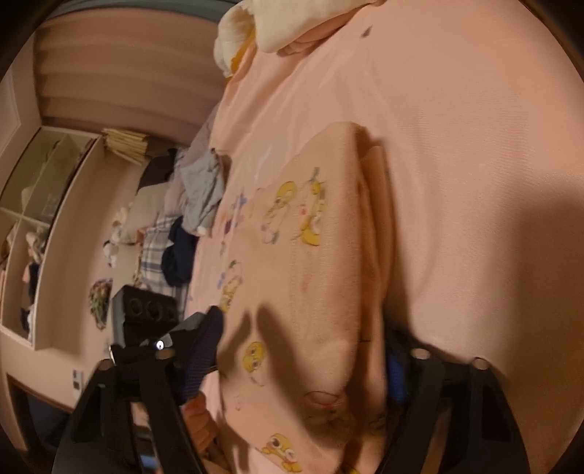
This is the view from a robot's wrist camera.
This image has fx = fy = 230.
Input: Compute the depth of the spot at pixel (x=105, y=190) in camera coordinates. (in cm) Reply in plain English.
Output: In this image, the depth of the spot at pixel (x=105, y=190) is roughly 121.2 centimetres.
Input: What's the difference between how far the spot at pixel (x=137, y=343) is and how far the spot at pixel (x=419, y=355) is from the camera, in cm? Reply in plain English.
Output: Behind the spot at pixel (x=419, y=355), at a greater camera distance, sits the spot at pixel (x=137, y=343), by 8.5 centimetres.
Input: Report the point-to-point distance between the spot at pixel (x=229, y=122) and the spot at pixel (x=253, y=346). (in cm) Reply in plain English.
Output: The Euclidean distance from the spot at pixel (x=229, y=122) to the spot at pixel (x=253, y=346) measures 54.3 centimetres.
